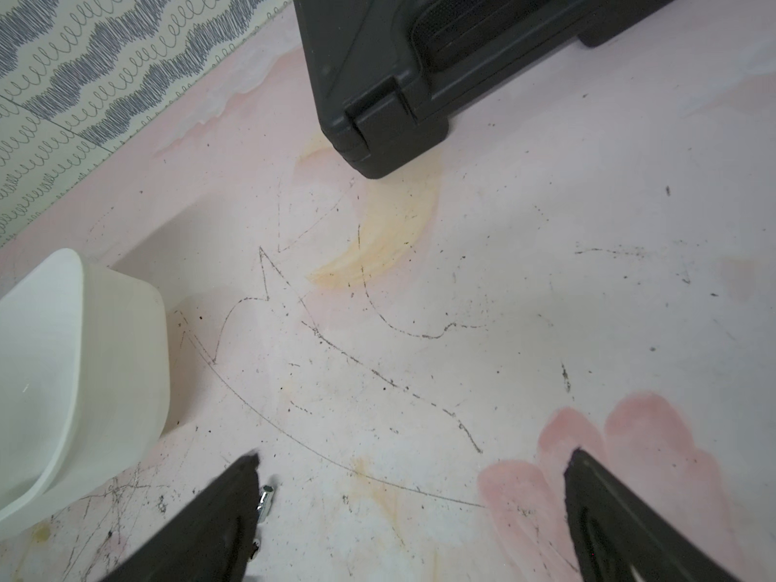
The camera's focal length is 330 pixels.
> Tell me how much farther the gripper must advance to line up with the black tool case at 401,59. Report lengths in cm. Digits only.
15.6
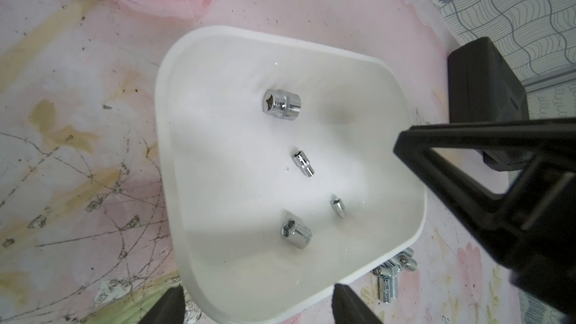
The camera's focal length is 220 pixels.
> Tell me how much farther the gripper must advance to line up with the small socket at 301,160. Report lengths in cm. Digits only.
14.6
